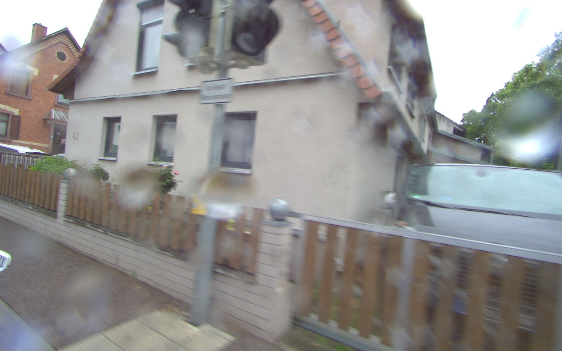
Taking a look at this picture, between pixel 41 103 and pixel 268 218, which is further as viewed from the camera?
pixel 41 103

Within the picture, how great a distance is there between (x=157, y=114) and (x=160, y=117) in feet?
0.32

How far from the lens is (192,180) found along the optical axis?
5473 millimetres

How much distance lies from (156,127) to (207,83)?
416cm

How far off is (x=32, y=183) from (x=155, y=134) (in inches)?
89.9

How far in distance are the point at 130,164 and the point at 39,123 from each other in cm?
1951

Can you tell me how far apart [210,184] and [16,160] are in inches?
433

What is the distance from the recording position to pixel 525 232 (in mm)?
2144

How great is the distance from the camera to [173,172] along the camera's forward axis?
5.68 m

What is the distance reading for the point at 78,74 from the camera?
310 inches

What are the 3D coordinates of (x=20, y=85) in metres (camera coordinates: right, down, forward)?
(-17.36, -6.26, 19.18)

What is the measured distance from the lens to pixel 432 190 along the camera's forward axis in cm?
238

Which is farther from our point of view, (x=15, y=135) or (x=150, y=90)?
(x=15, y=135)

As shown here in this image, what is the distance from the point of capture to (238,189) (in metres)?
4.92

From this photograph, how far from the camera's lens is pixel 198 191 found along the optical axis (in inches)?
212

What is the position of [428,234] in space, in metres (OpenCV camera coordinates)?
(1.14, 0.39, 2.26)

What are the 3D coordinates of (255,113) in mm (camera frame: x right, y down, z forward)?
(-459, -1142, 4883)

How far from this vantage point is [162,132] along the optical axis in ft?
20.7

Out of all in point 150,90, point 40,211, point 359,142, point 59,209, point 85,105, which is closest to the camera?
point 359,142

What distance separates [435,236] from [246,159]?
21.8m

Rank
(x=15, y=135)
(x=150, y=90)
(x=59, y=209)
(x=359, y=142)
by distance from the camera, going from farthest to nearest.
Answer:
(x=15, y=135) > (x=150, y=90) > (x=59, y=209) > (x=359, y=142)

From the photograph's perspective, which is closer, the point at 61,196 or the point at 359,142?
the point at 359,142

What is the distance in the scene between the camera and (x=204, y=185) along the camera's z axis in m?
5.32
